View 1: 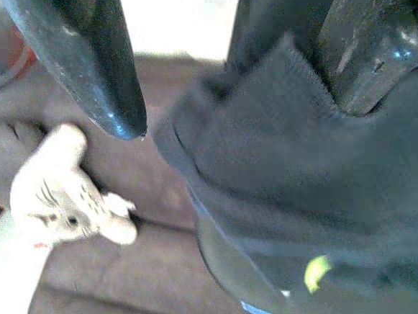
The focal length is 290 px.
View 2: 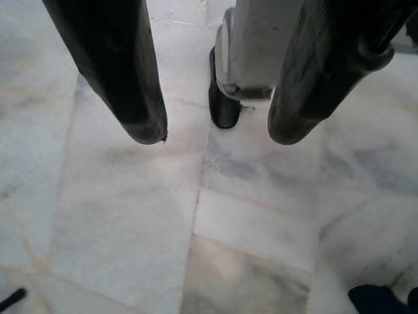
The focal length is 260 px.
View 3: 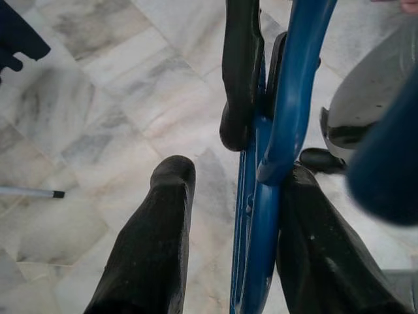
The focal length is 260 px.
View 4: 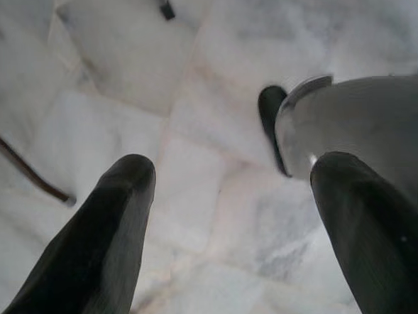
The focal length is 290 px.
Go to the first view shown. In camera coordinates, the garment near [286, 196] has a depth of 10.5 cm.
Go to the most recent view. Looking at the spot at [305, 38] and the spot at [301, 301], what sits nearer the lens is the spot at [305, 38].
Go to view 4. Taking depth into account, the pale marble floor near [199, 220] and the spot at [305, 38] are 43.1 cm apart.
